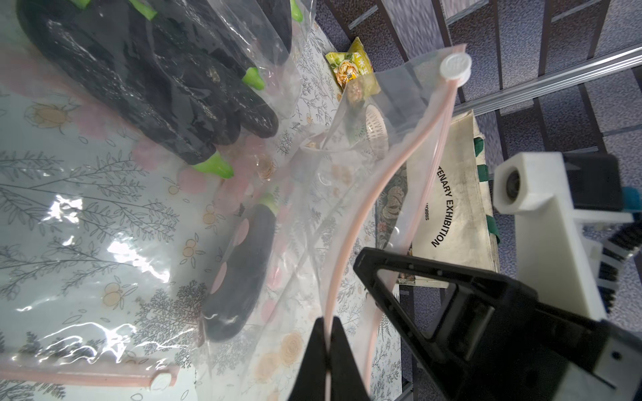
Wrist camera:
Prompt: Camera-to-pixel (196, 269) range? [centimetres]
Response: 22.6 centimetres.

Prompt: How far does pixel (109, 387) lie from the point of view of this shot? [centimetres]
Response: 16.9 centimetres.

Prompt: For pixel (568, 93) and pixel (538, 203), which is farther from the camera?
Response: Pixel (568, 93).

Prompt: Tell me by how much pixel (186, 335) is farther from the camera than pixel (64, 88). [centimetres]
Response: 4.3 centimetres.

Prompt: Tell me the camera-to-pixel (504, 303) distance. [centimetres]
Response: 10.9 centimetres.

